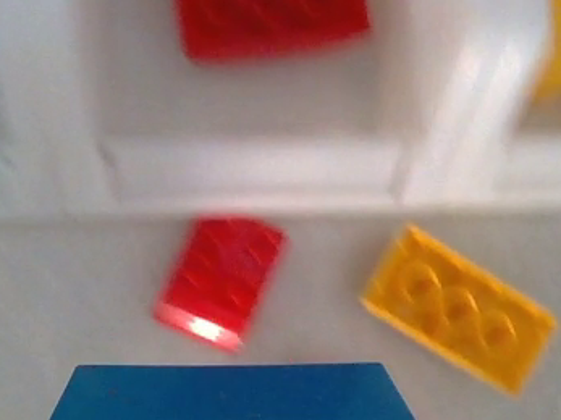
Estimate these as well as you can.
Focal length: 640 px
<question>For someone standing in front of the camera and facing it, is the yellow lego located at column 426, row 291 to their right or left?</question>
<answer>Left.</answer>
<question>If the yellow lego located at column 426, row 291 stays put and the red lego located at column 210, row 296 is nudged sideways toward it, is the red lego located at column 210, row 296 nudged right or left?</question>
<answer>Right.</answer>
